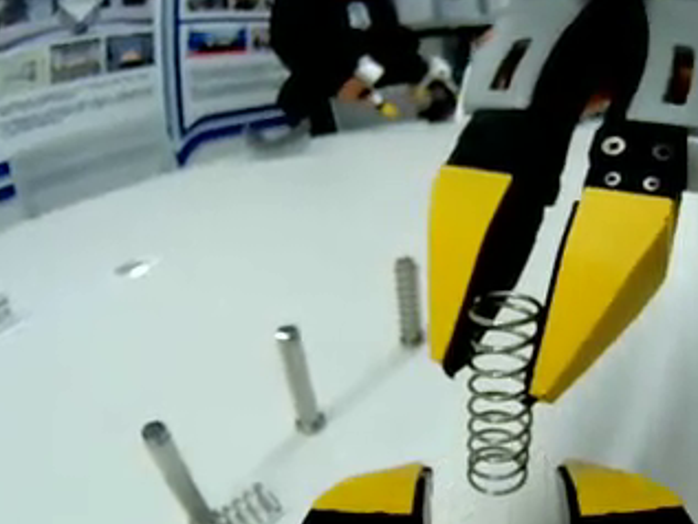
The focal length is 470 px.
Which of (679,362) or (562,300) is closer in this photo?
(562,300)

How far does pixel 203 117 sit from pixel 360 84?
1354 mm

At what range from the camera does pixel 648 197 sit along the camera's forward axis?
79 millimetres

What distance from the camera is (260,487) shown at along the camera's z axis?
0.201 metres

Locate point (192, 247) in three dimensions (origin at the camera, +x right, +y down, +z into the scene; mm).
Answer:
(-188, -15, 534)

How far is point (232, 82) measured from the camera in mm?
2391

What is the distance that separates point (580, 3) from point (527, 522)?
0.647 feet

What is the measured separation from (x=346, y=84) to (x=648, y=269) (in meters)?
1.327

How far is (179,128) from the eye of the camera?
224.6cm

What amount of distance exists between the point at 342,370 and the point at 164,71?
7.433 ft

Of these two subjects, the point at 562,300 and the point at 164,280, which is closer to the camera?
the point at 562,300

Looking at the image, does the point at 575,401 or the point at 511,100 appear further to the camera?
the point at 575,401

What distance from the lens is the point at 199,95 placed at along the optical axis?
2.273 m

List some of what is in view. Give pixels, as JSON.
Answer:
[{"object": "held spring", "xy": [503, 393]}]

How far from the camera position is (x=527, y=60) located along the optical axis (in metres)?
0.119

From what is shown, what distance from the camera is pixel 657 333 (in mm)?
262

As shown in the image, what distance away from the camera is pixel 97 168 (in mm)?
1000

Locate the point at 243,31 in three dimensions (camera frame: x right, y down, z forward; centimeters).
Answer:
(-65.6, -123.2, 233.4)
